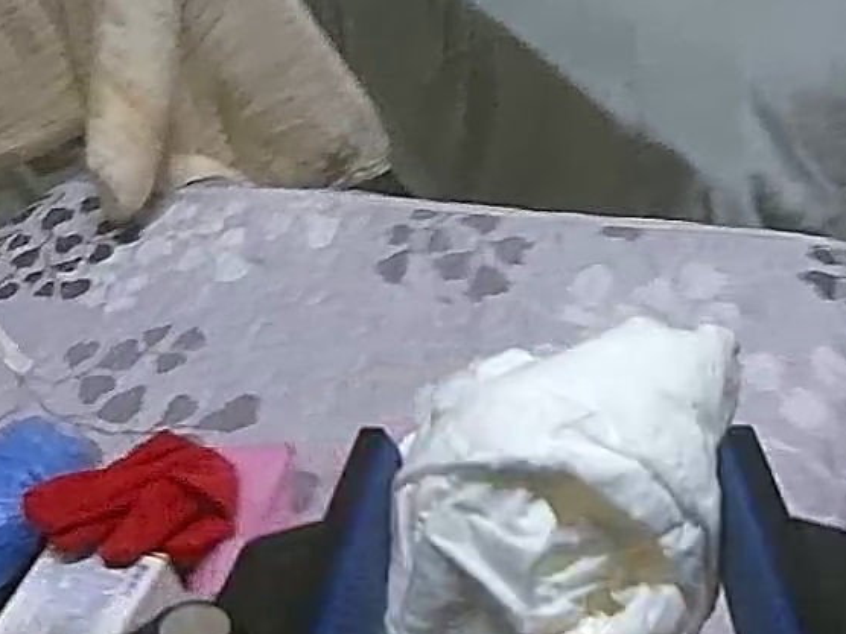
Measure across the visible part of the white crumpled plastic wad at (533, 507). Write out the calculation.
Physical span: about 3.8 cm
Opposite edges: (398, 494), (720, 525)
Span in the image = sqrt((720 - 398)^2 + (525 - 494)^2) = 323 px
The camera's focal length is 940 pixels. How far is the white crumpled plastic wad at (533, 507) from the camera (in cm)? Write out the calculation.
Depth = focal length * physical span / span in the image = 940 * 3.8 / 323 = 11.1 cm
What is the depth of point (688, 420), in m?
0.11
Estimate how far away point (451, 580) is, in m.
0.10
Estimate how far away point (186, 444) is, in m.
0.36
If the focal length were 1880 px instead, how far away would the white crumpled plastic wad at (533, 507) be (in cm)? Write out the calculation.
Depth = focal length * physical span / span in the image = 1880 * 3.8 / 323 = 22.1 cm
